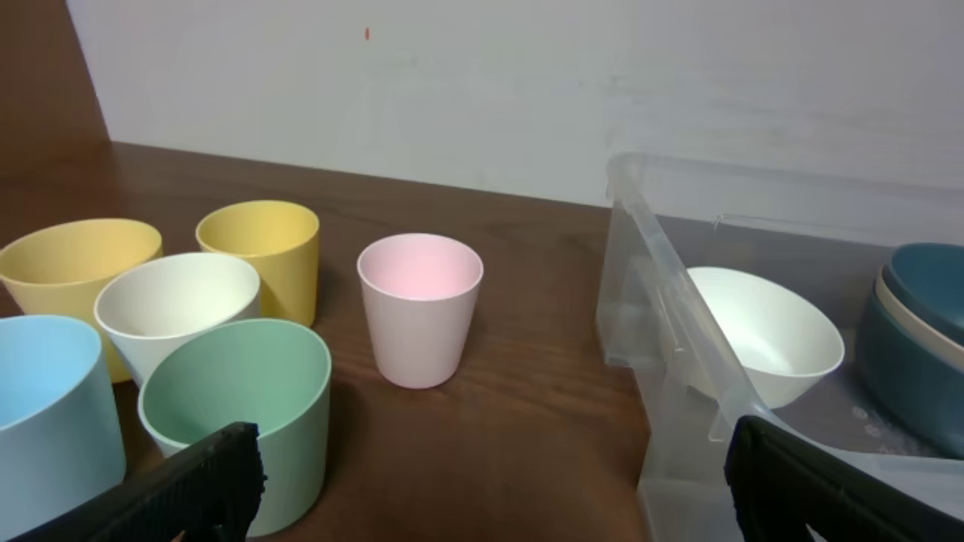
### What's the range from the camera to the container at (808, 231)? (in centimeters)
approximately 37.7 centimeters

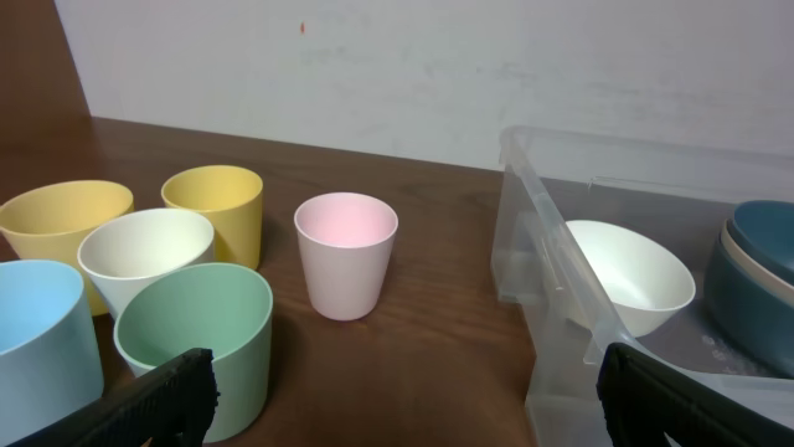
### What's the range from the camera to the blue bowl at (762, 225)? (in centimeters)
approximately 33.0 centimeters

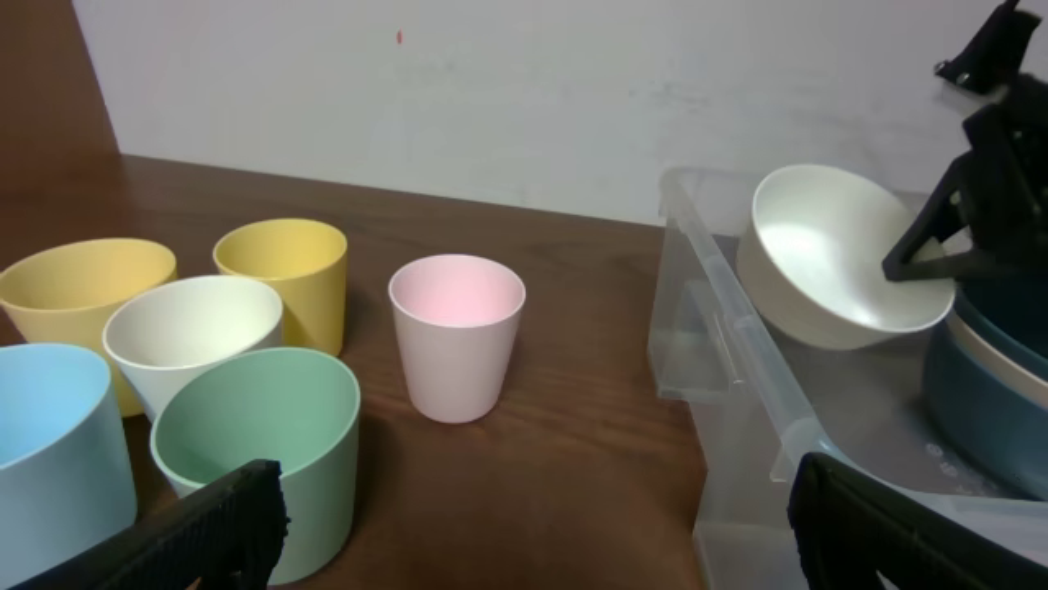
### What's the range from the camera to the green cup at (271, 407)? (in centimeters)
approximately 25.4 centimeters

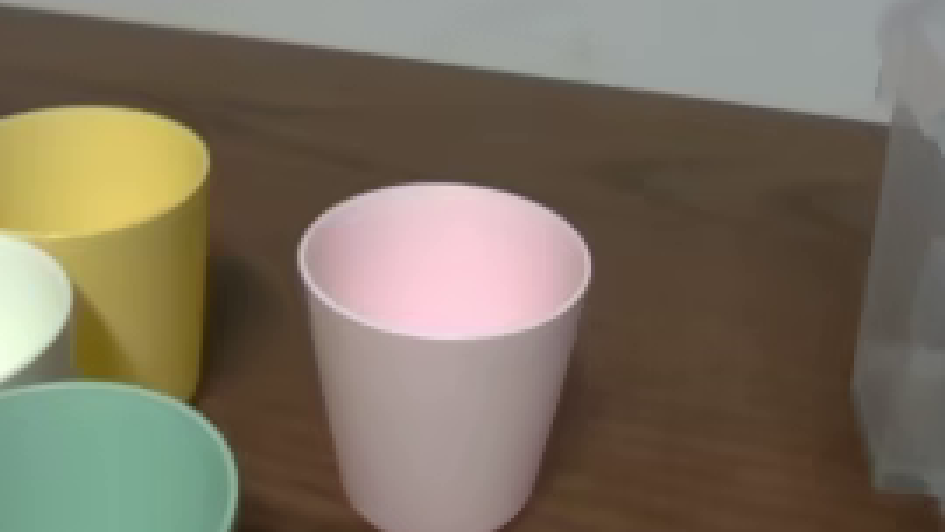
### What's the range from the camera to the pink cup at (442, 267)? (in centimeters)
approximately 34.2 centimeters

